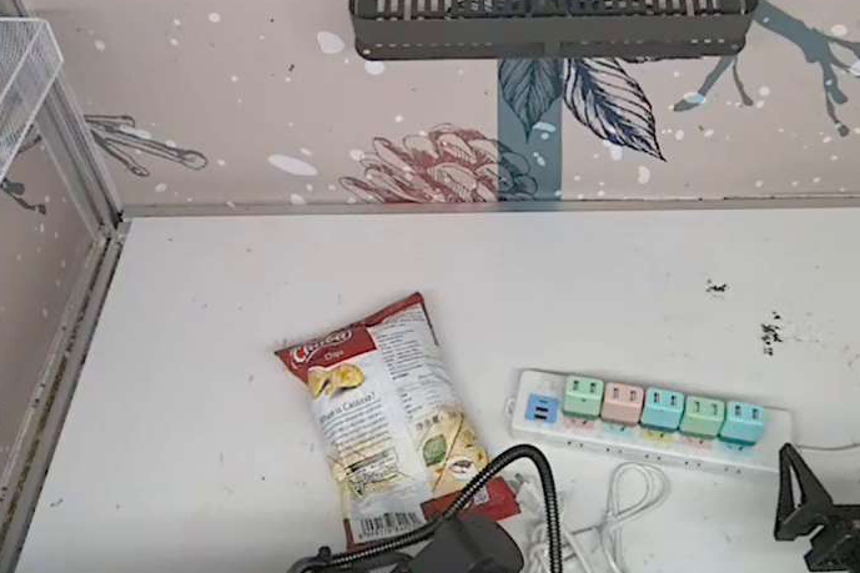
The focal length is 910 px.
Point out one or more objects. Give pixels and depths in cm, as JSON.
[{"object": "small white power strip", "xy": [608, 285], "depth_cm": 112.7}]
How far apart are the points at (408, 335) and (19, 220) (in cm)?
50.0
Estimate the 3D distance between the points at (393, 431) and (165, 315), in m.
0.357
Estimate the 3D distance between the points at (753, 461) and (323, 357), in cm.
47.3
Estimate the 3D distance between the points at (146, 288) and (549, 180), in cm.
55.1
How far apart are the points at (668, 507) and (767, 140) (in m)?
0.523
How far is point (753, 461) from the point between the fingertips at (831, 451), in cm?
15.6
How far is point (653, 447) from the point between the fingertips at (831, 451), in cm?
21.0
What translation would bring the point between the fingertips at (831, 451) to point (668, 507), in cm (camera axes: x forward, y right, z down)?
15.3, -11.5, 8.7
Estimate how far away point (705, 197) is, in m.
1.262
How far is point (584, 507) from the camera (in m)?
0.955
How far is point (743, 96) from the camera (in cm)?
115.8
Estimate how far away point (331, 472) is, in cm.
96.2
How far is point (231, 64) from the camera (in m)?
1.111
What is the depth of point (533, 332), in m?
1.092
